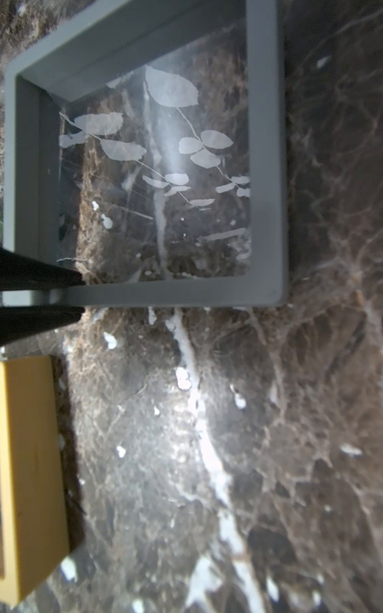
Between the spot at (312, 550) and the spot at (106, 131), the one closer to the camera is the spot at (312, 550).
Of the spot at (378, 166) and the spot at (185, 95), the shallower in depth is the spot at (378, 166).
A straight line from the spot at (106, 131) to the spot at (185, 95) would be 3.9 centimetres long.
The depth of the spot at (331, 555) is 6.3 centimetres.
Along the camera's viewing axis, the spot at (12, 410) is 9.7 centimetres out.
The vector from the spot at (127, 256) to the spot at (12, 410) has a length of 7.8 centimetres.
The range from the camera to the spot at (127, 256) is 9.8 centimetres.
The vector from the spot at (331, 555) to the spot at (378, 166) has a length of 11.1 centimetres.
